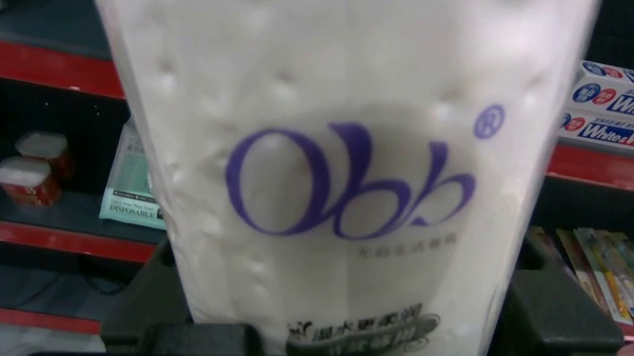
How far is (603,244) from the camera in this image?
0.87m

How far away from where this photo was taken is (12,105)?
2.423ft

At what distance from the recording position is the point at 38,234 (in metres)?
0.69

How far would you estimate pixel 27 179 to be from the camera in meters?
0.67

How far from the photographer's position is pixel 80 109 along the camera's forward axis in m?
0.73

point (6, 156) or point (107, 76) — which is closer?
point (107, 76)

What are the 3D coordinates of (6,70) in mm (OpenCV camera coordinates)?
(-360, -125, 390)

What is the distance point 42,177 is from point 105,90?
16.41 inches

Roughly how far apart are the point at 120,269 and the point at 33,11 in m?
0.76

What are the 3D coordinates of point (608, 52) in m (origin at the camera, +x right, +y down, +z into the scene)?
(0.543, -0.235, 0.651)

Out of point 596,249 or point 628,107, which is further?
point 596,249

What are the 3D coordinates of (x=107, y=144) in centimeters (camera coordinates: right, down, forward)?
(-47.9, -7.6, 77.6)

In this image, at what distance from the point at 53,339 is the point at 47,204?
504 mm

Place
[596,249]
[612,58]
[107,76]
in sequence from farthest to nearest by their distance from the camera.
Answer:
[596,249] > [612,58] > [107,76]

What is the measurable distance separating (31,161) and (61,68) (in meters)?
0.43

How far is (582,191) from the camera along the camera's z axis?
34.46 inches

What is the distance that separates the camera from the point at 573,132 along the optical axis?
0.44m

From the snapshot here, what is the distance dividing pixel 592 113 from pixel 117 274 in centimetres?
113.7

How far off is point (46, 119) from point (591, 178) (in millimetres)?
1010

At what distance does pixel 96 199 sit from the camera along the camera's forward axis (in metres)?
0.74

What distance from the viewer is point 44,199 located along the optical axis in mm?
702

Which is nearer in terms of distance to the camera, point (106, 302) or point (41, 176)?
point (41, 176)

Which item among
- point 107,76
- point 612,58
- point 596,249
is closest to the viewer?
point 107,76
